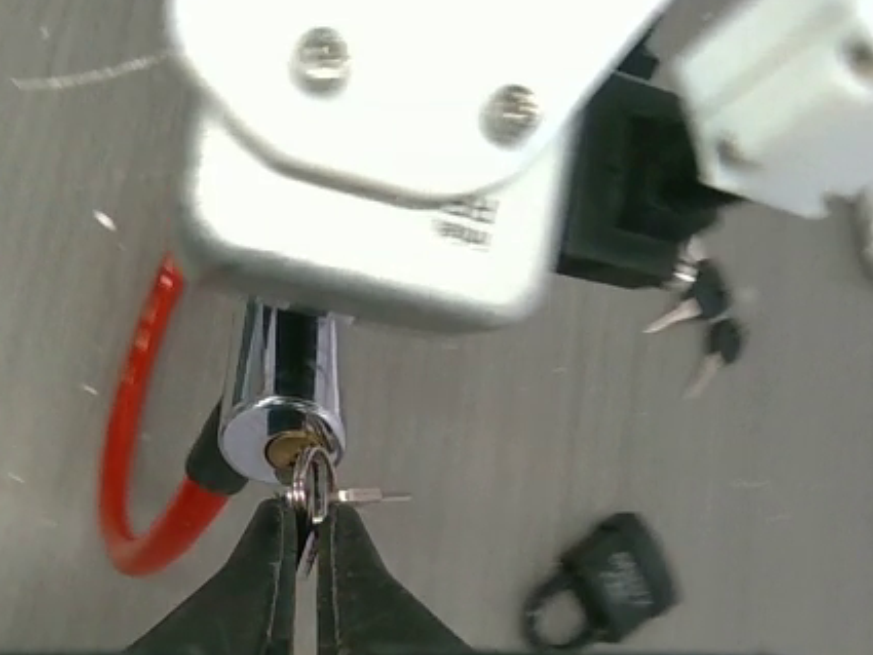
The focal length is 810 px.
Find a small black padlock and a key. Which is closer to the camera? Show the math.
Small black padlock: at (615, 573), depth ≈ 42.2 cm
Key: at (726, 337), depth ≈ 50.4 cm
Comparison: 42.2 < 50.4
Answer: small black padlock
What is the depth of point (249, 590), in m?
0.099
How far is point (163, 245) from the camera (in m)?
0.381
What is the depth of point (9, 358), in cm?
34.8
